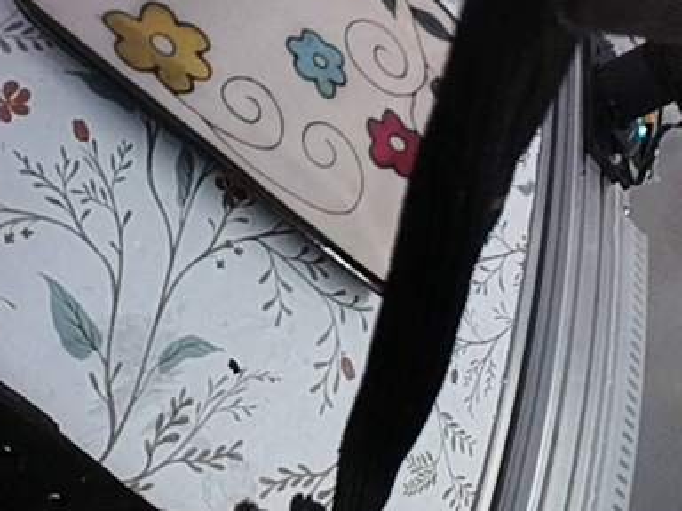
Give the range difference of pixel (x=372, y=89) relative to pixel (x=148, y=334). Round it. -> 10 cm
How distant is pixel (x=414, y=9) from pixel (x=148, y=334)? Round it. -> 26 cm
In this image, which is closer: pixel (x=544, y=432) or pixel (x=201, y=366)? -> Pixel (x=201, y=366)
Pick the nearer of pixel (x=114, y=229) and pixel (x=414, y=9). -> Pixel (x=114, y=229)
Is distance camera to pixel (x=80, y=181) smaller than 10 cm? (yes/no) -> No
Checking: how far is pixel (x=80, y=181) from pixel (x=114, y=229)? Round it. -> 2 cm
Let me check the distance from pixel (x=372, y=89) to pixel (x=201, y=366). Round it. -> 17 cm
